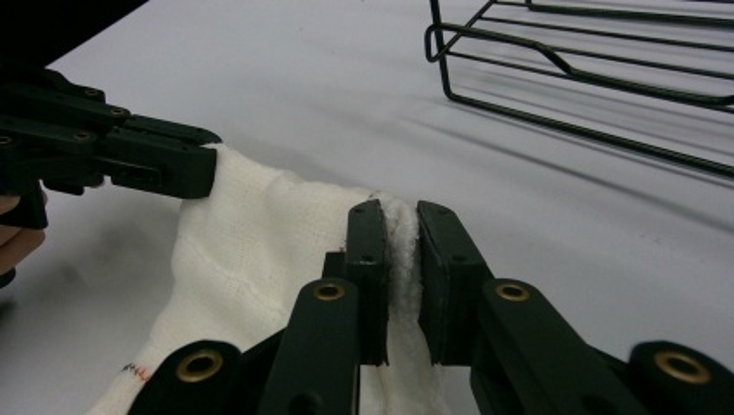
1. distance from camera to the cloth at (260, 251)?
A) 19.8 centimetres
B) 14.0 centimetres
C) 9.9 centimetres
B
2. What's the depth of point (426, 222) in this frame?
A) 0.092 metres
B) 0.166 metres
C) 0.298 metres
A
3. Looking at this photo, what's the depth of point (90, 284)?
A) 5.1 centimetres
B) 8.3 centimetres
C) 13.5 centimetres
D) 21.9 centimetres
D
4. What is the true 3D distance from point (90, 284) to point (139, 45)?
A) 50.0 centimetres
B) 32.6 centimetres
B
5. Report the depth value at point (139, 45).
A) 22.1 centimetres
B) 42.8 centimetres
B
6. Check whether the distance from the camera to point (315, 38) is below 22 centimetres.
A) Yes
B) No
B
